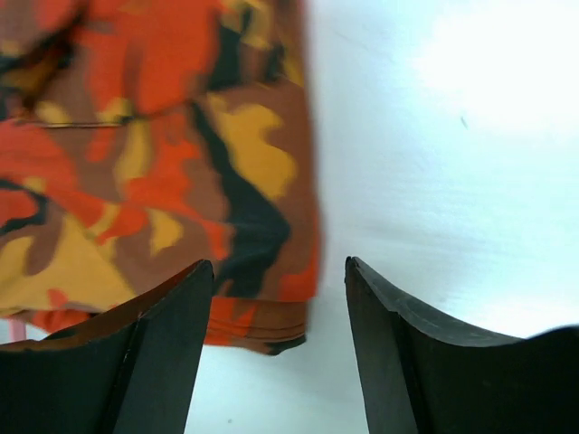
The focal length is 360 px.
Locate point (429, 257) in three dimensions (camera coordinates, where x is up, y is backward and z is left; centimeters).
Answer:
(-2.1, -20.3, -7.8)

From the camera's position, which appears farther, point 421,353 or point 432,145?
point 432,145

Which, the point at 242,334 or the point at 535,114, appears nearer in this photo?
the point at 535,114

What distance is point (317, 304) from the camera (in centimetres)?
23.5

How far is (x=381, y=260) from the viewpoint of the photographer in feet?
0.702

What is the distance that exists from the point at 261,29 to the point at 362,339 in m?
0.175

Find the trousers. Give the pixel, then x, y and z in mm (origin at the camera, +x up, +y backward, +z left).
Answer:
(137, 154), at (44, -237, 103)

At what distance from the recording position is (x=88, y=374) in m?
0.059

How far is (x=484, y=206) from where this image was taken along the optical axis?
18.8cm

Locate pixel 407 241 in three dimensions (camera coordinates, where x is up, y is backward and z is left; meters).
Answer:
(-0.013, -0.206, -0.067)

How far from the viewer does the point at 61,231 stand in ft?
0.828

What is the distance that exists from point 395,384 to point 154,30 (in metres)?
0.239

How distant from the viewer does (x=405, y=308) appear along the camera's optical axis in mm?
89

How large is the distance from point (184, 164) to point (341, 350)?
0.157m

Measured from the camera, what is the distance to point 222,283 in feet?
0.748

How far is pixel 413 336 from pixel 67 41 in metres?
0.284

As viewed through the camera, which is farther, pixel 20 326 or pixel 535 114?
pixel 20 326

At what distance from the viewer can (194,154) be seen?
0.221 metres
